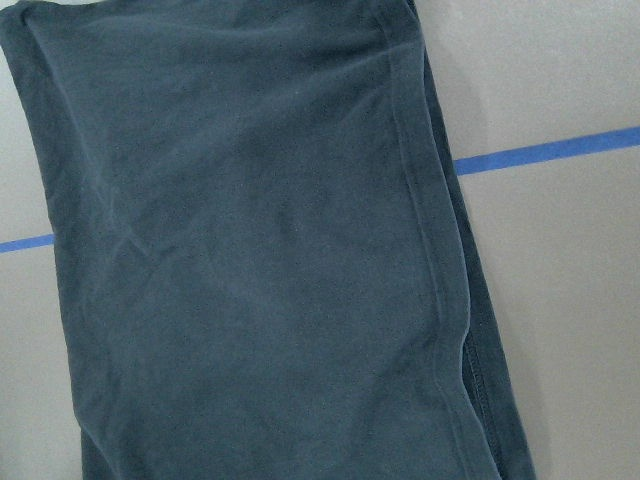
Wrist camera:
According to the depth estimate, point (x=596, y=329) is 252 millimeters from the camera.
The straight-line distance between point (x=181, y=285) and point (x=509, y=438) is 251 millimeters.
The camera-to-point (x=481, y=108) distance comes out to 274 millimeters.
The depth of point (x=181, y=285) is 362 millimeters.
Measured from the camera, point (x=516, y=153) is 266 millimeters away.
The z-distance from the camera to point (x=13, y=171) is 472 millimeters.
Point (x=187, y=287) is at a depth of 359 millimeters.
